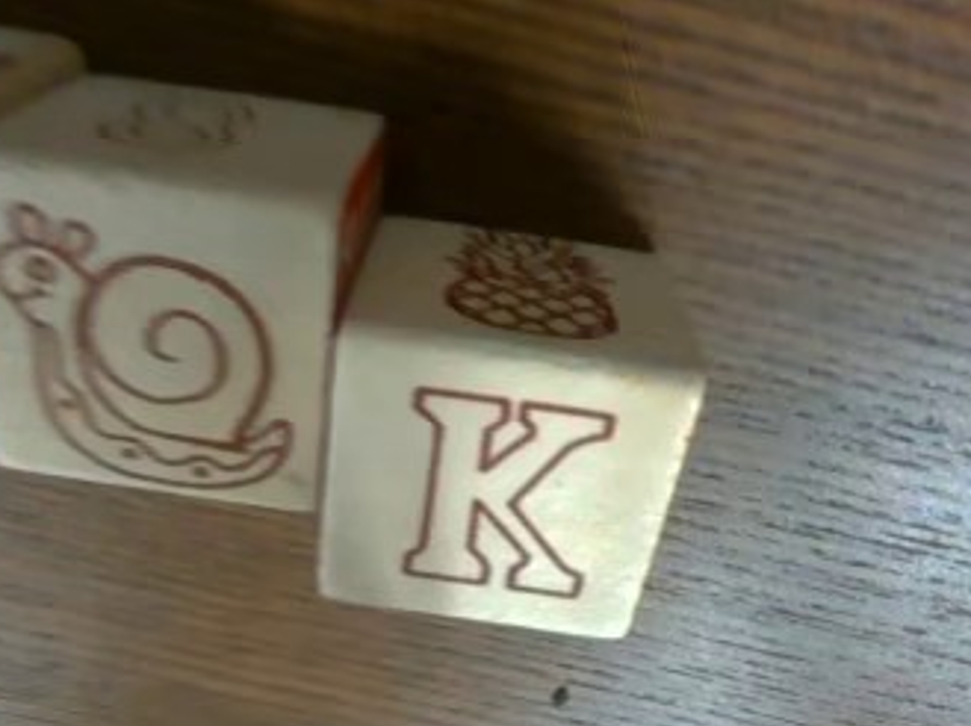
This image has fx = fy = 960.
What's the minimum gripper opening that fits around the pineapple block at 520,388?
3.0 centimetres
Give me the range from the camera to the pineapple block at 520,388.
8.1 centimetres
